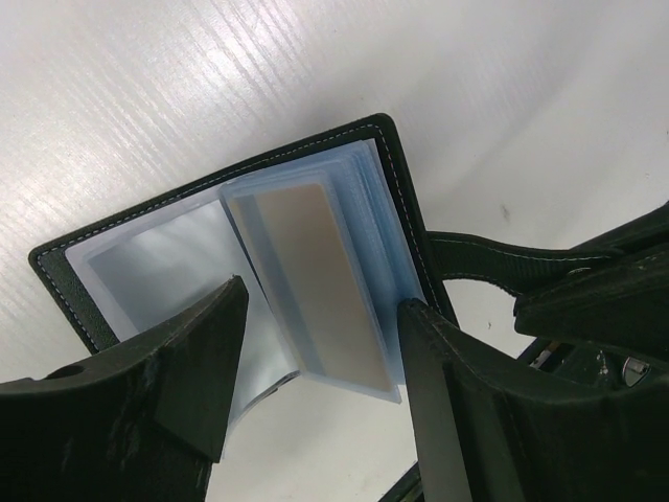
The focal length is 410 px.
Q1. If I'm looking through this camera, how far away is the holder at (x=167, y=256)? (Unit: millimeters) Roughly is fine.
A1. 159 mm.

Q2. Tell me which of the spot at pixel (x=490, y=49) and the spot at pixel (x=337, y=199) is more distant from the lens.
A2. The spot at pixel (x=490, y=49).

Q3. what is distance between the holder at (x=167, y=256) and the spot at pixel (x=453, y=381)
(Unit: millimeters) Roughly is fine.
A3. 121 mm.

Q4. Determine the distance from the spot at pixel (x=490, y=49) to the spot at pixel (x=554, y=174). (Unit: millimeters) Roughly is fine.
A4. 82 mm.

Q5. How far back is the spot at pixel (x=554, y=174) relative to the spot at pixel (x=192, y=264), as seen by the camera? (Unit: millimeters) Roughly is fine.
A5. 75 mm.

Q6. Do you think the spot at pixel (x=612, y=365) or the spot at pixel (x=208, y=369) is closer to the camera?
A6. The spot at pixel (x=208, y=369).

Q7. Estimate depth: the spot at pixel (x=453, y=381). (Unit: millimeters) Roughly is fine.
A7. 82 mm.

